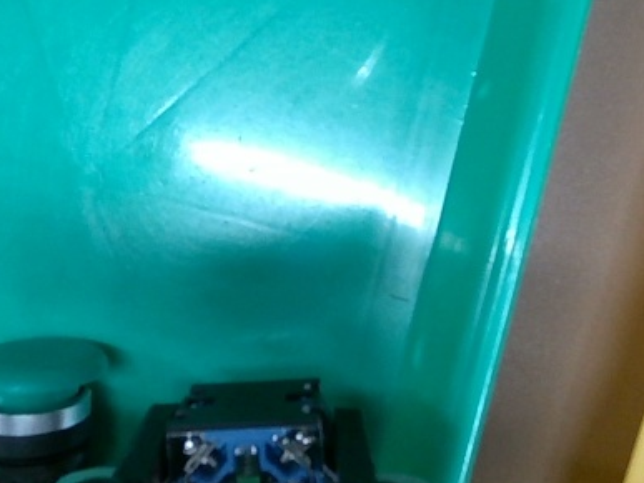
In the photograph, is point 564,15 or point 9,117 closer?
point 564,15

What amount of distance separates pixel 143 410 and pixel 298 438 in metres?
0.070

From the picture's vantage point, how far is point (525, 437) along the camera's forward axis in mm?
195

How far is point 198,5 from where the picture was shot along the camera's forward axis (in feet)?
0.626

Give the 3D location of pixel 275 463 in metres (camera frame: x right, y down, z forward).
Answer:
(-0.010, 0.048, 0.142)

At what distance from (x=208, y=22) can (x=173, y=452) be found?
122 mm

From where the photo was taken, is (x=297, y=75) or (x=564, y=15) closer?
(x=564, y=15)

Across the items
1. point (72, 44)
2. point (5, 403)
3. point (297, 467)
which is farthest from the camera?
point (72, 44)

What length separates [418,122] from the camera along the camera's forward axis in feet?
0.630

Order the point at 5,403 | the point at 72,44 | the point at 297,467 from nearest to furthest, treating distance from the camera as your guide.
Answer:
the point at 297,467 → the point at 5,403 → the point at 72,44

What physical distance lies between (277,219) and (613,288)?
0.102m

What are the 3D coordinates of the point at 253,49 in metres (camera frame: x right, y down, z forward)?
(-0.021, -0.058, 0.191)

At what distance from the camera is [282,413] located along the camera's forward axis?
0.148m

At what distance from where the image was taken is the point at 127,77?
191 mm

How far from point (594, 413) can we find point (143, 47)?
0.570ft

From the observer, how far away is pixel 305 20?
191 mm

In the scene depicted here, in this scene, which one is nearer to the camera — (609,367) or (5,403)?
(5,403)

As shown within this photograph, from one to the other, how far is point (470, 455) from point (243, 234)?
0.088 m

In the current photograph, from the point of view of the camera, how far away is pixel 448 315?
0.599ft

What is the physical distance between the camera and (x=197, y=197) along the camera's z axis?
0.631ft

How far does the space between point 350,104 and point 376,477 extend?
0.108 m

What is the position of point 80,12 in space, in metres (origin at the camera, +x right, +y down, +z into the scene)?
(-0.074, -0.070, 0.191)

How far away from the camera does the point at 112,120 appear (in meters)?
0.192
